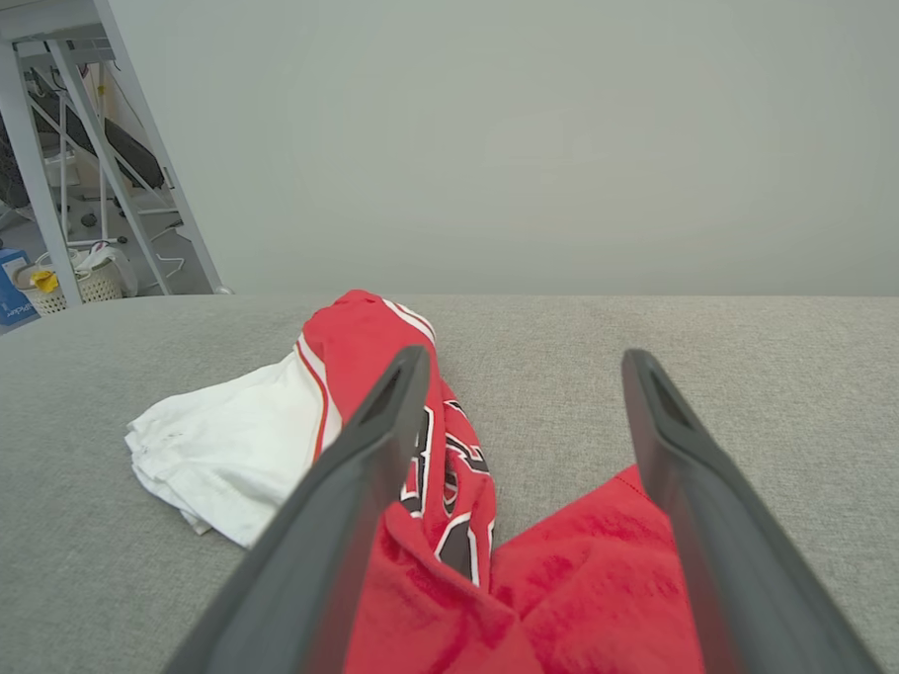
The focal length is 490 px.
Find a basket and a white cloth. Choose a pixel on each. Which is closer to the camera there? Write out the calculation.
Basket: pixel (98, 280), depth ≈ 125.0 cm
White cloth: pixel (220, 443), depth ≈ 26.8 cm
Comparison: 26.8 < 125.0
Answer: white cloth
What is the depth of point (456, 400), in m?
0.280
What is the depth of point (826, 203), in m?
0.521
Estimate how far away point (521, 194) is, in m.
0.595
